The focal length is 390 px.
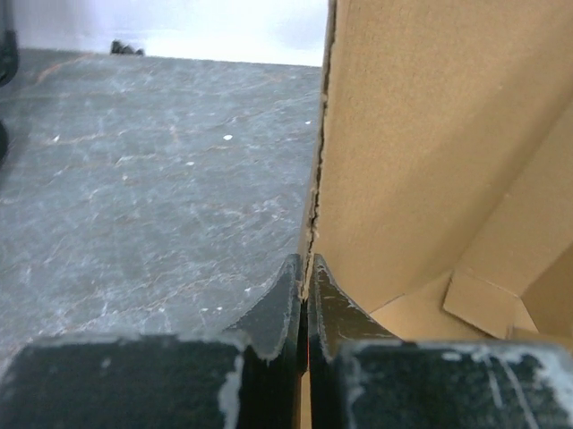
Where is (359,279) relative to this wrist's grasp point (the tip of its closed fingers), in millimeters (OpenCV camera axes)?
(38, 21, 89)

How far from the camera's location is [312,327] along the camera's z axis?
8.3 cm

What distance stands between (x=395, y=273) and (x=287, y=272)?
0.160 m

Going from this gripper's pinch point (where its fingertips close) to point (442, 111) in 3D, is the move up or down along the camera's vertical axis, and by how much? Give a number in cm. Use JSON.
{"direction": "up", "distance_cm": 6.7}

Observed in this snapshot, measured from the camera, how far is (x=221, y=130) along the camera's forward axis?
0.417 metres

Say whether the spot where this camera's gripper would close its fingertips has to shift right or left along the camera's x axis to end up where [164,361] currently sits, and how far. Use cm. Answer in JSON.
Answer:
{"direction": "left", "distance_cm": 1.8}

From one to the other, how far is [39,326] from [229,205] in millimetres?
166

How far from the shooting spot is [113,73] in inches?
17.63

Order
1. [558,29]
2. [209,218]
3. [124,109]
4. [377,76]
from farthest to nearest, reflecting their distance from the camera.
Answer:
1. [124,109]
2. [209,218]
3. [558,29]
4. [377,76]

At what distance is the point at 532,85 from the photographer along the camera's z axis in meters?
0.192

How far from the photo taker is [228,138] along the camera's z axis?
0.411m

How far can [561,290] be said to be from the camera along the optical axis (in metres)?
0.261

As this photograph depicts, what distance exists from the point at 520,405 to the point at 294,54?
0.566 m

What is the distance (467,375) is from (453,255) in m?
0.291

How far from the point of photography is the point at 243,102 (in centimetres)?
45.4

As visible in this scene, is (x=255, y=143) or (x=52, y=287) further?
(x=255, y=143)

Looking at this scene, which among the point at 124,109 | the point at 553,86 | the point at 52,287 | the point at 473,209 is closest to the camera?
the point at 553,86

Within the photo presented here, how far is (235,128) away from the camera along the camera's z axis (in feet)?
1.386

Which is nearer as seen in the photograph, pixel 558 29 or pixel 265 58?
pixel 558 29

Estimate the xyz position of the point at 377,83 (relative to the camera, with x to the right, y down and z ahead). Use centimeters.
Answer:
(3.4, -4.9, 14.4)

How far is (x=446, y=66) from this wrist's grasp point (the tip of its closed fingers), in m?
0.100

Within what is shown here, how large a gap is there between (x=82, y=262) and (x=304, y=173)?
21.2 cm

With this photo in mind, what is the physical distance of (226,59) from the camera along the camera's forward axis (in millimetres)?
507

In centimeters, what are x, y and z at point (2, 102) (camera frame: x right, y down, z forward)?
(-27.4, -10.9, 38.9)

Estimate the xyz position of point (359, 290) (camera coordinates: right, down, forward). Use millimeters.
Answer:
(48, 50, 248)

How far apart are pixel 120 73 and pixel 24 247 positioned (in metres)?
0.239
